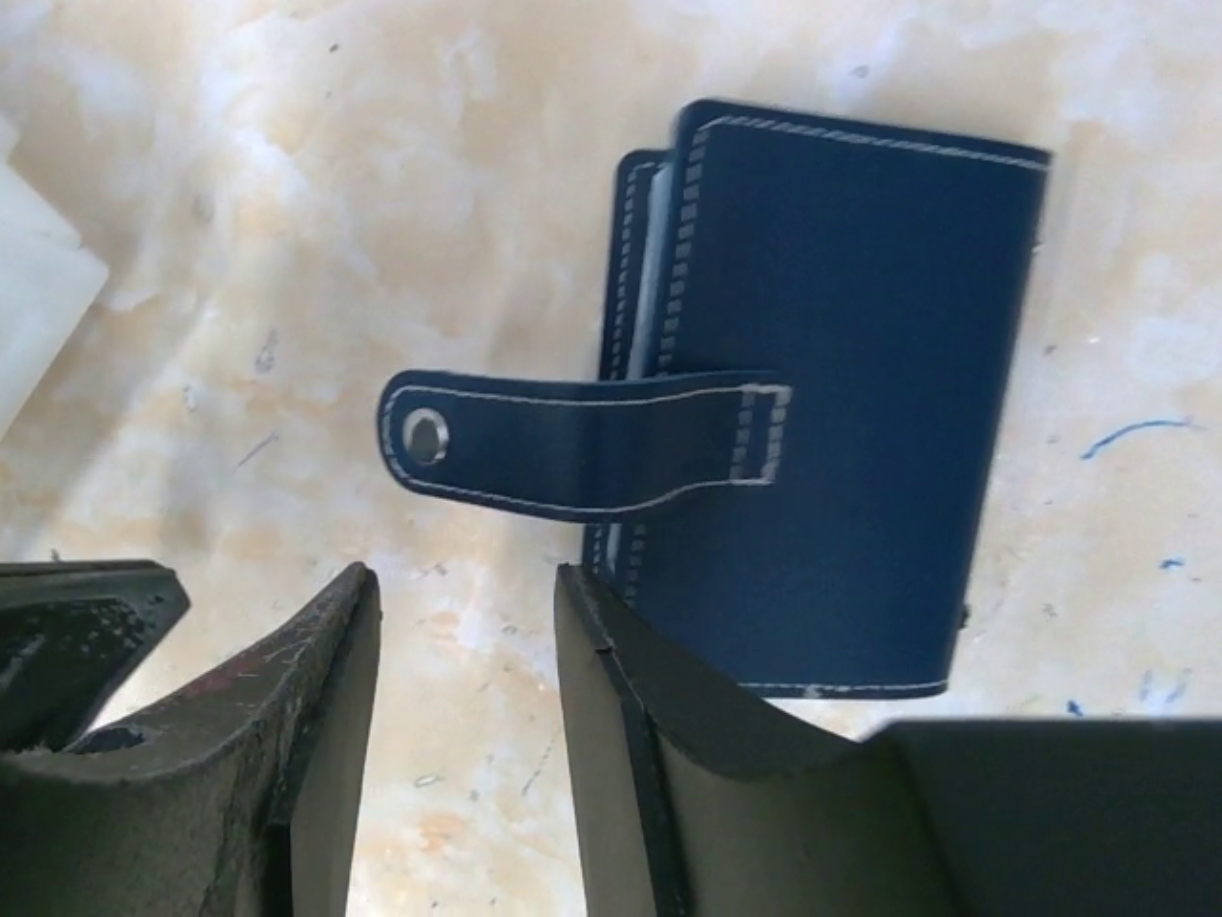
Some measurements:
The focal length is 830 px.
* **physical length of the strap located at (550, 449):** 7.3 cm
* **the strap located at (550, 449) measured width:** 2.3 cm
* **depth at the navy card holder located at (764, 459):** 15.1 cm
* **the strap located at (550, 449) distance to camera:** 13.5 cm
